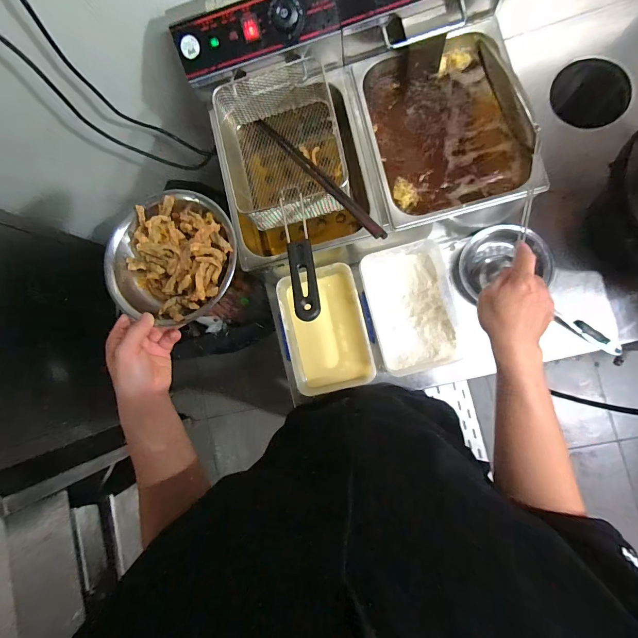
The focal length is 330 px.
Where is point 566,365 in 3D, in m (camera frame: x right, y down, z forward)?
(0.877, 0.164, 1.168)

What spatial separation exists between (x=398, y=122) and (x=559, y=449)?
1.885ft

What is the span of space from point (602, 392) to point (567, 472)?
1.11 meters

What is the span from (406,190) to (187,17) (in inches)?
17.68

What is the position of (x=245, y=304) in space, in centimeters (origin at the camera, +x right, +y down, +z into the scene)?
(-23.0, -4.4, 102.9)

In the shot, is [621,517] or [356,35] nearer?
[356,35]

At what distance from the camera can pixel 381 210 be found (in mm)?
571

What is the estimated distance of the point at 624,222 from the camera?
0.55 m

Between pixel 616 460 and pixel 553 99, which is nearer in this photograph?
pixel 553 99

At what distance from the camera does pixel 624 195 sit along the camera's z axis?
1.746 feet

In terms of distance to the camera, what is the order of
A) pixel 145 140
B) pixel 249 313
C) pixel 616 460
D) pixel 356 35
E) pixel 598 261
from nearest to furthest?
pixel 356 35 < pixel 598 261 < pixel 145 140 < pixel 249 313 < pixel 616 460

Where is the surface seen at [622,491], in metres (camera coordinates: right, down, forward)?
(1.042, 0.592, 1.131)

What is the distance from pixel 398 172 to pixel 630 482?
4.395ft

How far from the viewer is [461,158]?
589 millimetres

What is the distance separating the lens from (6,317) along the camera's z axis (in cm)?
83.7

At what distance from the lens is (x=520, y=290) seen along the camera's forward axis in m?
0.39

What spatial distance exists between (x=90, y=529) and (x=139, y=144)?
3.658 ft

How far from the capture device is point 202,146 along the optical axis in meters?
0.84

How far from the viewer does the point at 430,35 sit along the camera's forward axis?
54.1cm

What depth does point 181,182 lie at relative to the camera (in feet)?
3.03

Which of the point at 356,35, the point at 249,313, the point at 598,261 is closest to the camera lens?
the point at 356,35

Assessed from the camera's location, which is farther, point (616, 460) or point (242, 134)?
point (616, 460)

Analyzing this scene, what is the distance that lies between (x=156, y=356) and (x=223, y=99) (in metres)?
0.43
